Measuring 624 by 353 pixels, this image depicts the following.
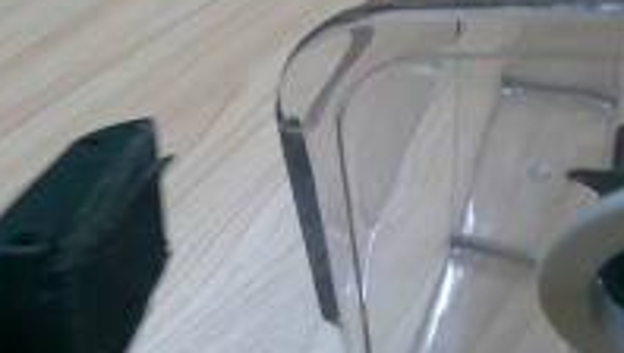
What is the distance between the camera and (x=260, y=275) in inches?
8.62

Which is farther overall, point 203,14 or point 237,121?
point 203,14

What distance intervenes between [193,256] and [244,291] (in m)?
0.023

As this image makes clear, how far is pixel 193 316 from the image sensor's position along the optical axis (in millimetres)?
212

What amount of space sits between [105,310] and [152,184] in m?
0.020

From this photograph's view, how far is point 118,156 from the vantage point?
0.306 ft

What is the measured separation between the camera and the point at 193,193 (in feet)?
0.806

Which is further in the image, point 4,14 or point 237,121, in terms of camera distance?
point 4,14

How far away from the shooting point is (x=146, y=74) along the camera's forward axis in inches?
11.63

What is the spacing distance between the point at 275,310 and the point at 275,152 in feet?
0.220

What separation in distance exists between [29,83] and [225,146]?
102 millimetres

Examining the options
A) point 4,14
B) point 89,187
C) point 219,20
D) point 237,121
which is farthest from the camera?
point 4,14

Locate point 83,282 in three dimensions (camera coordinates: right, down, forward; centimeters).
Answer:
(-2.5, 1.2, 7.6)

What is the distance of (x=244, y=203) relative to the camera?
240 mm

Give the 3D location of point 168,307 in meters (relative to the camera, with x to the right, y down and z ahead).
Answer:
(-0.045, 0.041, 0.215)

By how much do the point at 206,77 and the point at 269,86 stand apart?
29 millimetres

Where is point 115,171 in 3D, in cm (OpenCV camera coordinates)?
(-2.5, -0.1, 9.0)

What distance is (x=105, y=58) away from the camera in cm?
30.7

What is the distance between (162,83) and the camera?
11.42 inches

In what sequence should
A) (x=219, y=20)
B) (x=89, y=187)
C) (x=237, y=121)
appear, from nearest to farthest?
1. (x=89, y=187)
2. (x=237, y=121)
3. (x=219, y=20)

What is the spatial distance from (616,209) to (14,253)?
64mm

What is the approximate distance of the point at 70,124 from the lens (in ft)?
0.917
